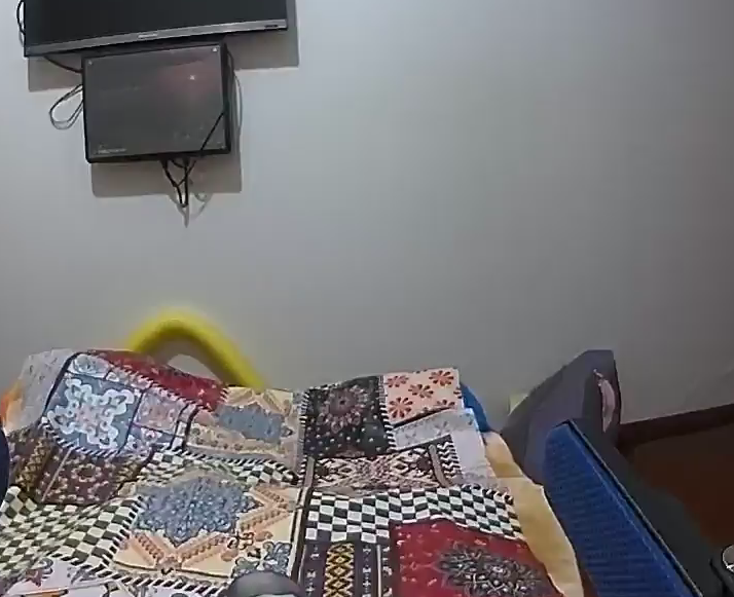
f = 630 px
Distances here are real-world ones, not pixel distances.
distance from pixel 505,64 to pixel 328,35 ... 1.6 feet.
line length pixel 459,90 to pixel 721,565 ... 5.6 feet.
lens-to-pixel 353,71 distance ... 5.4 feet.
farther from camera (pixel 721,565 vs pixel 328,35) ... Pixel 328,35.
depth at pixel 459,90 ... 5.5 feet.
